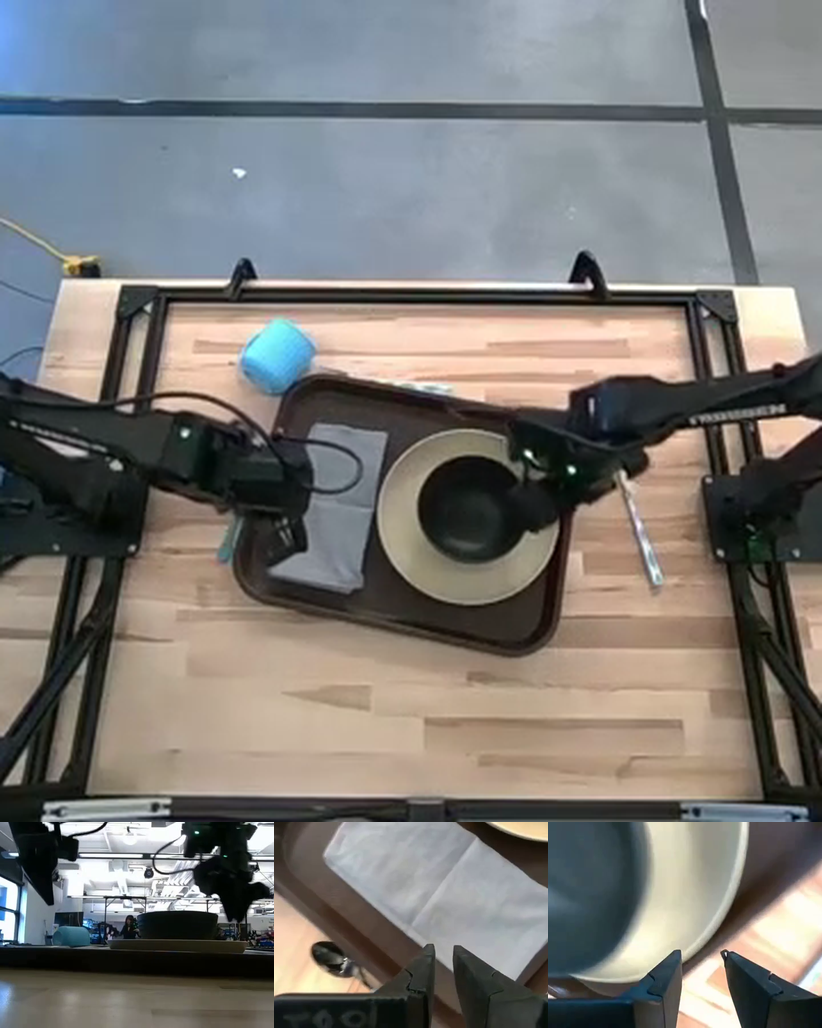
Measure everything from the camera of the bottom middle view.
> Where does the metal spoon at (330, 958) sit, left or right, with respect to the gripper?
left
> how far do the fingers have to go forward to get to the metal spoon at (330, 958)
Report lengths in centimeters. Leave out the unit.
8.1
